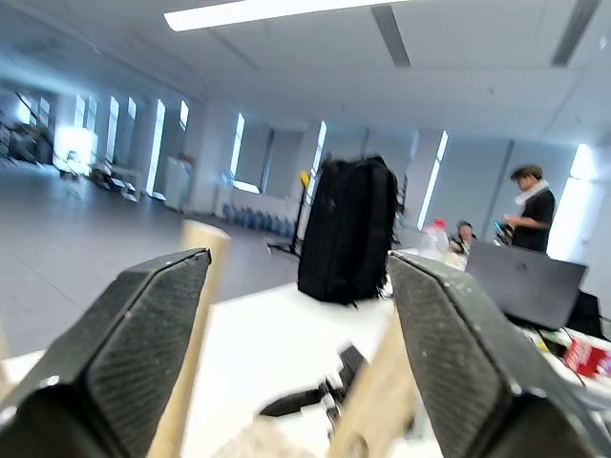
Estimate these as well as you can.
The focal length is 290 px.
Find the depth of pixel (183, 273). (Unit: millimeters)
82
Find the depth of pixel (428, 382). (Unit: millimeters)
71
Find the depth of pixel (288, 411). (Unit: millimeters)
295
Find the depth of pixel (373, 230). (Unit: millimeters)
823
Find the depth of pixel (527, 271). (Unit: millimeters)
1019
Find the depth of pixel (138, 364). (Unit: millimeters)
61
